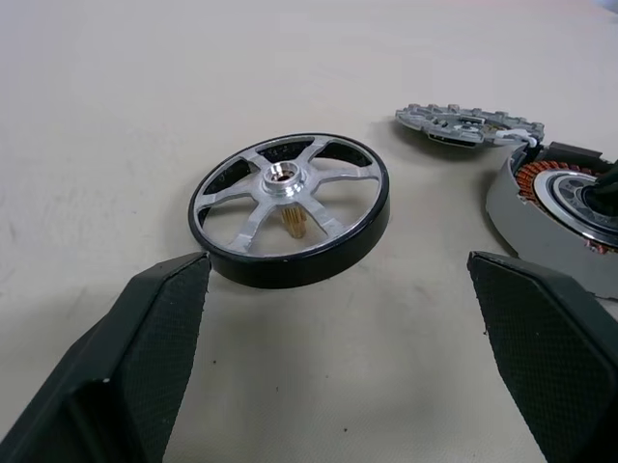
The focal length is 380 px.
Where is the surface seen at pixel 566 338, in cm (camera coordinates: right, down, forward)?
(4.4, 1.8, 6.4)

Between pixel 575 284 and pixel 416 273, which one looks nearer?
pixel 575 284

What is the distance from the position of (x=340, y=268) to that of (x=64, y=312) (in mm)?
108

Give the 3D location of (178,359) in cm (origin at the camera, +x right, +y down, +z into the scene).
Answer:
(-2.6, 2.5, 7.5)

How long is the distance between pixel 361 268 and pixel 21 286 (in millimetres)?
138

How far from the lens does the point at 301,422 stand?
116 mm

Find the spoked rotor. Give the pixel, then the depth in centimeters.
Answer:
(291, 211), 16.5 centimeters

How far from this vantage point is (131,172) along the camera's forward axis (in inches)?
7.87

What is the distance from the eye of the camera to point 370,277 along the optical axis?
15.5 centimetres

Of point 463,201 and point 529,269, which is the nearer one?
point 529,269

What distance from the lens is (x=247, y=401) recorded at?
119mm

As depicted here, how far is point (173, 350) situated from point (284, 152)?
131 mm

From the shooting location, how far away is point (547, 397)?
0.069m

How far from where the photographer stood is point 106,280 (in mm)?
156

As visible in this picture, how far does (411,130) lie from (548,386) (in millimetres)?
191

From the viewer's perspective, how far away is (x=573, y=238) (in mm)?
147

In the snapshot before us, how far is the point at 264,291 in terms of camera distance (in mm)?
149

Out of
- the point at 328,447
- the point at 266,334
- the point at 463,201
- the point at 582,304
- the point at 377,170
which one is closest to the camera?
the point at 582,304
